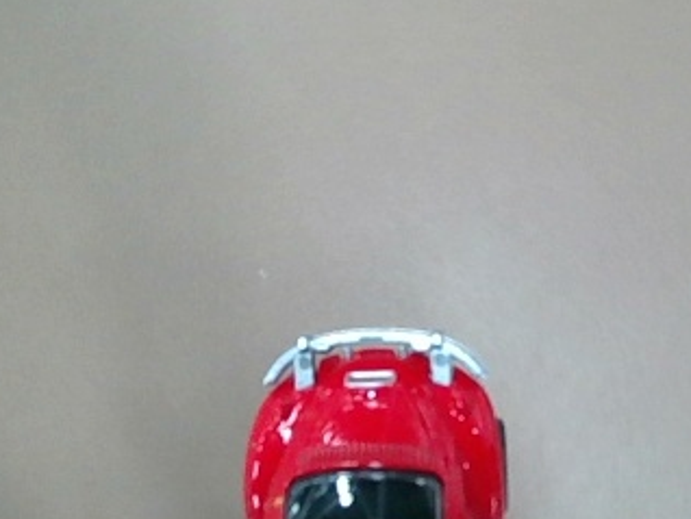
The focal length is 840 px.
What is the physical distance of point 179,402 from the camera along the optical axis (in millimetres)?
326

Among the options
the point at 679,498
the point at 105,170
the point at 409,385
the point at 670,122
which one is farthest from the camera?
the point at 105,170

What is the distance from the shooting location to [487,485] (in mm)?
143

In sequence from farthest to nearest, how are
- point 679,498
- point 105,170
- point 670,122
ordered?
1. point 105,170
2. point 670,122
3. point 679,498

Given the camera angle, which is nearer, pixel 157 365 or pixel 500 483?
pixel 500 483

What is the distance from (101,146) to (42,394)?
3.95 inches

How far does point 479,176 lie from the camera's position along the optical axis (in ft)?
1.068

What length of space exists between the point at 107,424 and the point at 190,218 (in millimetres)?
85

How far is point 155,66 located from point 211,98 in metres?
0.028

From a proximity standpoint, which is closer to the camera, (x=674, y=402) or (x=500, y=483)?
(x=500, y=483)

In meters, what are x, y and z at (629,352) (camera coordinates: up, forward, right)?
(-0.035, 0.303, 0.106)

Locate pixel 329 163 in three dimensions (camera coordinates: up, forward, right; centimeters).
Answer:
(3.7, 33.6, -0.5)

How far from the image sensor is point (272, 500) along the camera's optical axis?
133mm

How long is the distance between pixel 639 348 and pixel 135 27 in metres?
0.240

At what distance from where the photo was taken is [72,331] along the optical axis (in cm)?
33.9

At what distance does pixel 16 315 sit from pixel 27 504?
7.3cm

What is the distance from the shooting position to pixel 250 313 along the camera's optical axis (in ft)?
1.079

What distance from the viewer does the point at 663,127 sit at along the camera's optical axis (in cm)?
31.8

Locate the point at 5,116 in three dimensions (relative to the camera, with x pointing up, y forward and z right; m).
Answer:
(0.058, 0.362, -0.137)

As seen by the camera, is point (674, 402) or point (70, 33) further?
point (70, 33)

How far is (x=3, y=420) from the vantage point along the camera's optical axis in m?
0.336

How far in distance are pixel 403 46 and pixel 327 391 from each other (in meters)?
0.227

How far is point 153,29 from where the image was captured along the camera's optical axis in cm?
36.0
